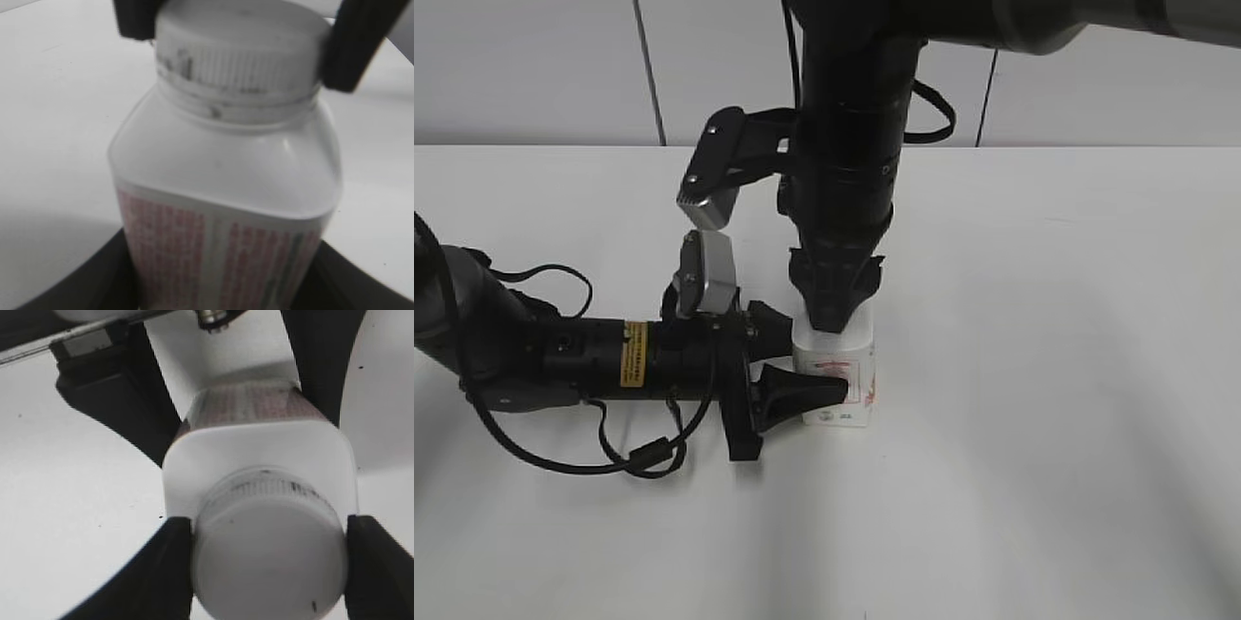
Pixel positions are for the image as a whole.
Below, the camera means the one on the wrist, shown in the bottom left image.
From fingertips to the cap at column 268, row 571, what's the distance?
0.4 in
